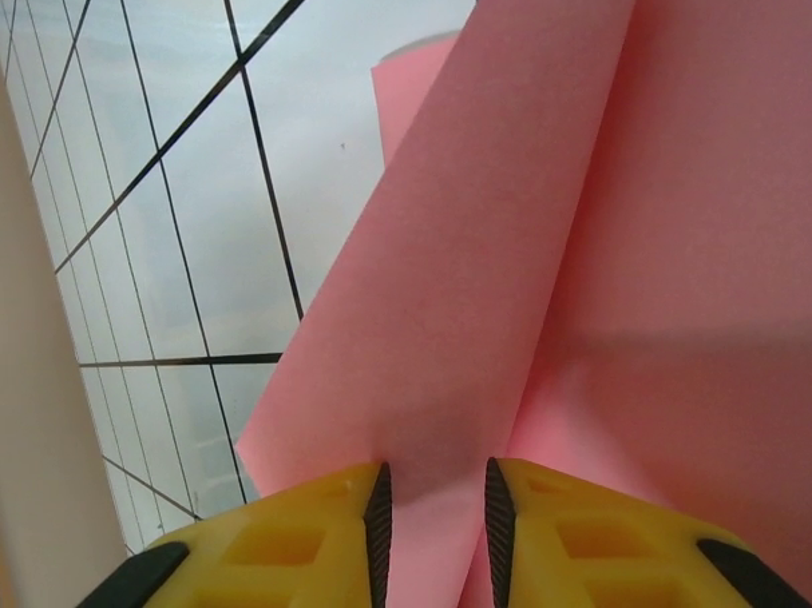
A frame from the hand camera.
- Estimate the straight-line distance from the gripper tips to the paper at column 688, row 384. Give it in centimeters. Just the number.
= 4.6
